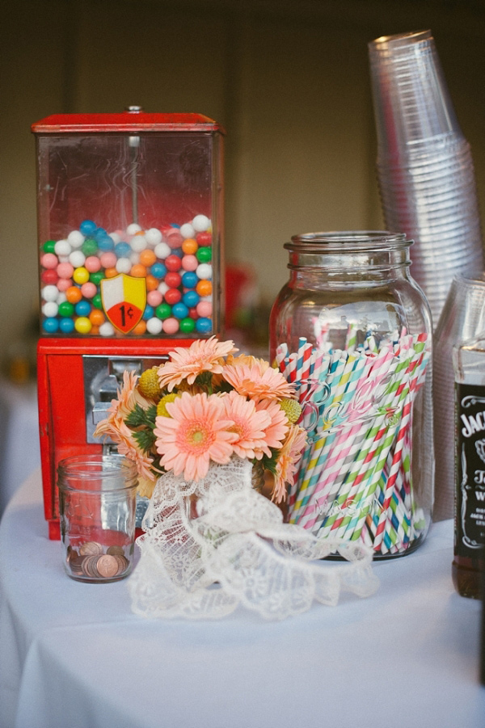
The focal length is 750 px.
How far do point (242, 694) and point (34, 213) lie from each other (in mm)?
3380

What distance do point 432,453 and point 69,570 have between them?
0.47 m

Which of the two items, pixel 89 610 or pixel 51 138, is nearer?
pixel 89 610

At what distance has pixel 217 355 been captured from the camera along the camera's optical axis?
2.65 ft

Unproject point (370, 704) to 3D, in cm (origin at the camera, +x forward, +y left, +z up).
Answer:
(60, -10, -27)

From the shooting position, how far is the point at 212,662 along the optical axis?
66cm

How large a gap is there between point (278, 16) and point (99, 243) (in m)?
3.57

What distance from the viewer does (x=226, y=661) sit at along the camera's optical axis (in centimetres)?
66

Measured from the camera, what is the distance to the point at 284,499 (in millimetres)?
917

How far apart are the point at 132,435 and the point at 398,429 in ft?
1.01

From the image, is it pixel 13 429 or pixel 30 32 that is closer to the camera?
pixel 13 429

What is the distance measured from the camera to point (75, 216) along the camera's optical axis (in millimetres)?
1008

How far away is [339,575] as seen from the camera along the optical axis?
2.54ft

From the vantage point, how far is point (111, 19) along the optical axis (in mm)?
3701

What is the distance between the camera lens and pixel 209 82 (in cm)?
398

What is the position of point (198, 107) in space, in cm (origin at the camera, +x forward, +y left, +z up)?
(400, 23, 136)

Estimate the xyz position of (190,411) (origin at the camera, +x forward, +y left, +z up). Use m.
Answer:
(0.74, 0.05, -0.05)

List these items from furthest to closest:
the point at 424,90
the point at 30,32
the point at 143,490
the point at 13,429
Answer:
the point at 30,32, the point at 13,429, the point at 424,90, the point at 143,490

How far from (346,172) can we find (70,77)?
1670 millimetres

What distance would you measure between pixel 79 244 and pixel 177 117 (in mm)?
208

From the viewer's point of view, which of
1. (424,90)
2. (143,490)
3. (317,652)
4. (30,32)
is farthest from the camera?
(30,32)

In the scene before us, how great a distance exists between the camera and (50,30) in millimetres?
3602

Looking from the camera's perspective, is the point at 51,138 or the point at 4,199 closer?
the point at 51,138
